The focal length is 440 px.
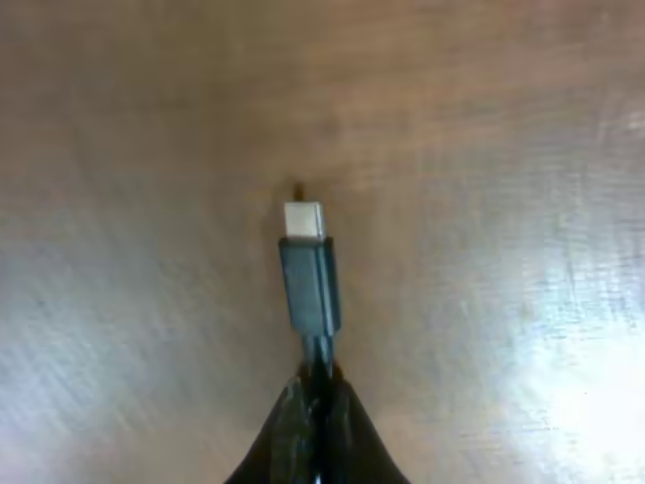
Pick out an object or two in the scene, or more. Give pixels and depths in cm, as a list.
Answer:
- connector [308,274]: 8.6 cm

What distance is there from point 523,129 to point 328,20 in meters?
0.041

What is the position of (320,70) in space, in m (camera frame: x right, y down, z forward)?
(0.000, -0.031, 0.078)

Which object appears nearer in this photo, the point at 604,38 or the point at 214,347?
the point at 604,38

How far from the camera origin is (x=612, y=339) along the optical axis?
93 mm

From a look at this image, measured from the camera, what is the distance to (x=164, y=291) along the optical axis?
94 millimetres

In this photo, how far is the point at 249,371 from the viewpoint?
100 millimetres

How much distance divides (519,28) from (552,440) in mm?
91

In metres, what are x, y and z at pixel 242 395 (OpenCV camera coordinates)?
(-0.019, 0.036, 0.102)

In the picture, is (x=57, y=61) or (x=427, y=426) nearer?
(x=57, y=61)

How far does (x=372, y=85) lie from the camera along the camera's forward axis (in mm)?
79

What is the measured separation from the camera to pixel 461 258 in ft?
0.291

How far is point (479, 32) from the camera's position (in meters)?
0.075

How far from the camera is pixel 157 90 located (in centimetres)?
8.0

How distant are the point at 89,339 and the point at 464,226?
0.086 m

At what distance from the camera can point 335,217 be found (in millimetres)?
87

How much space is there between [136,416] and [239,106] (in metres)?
0.077
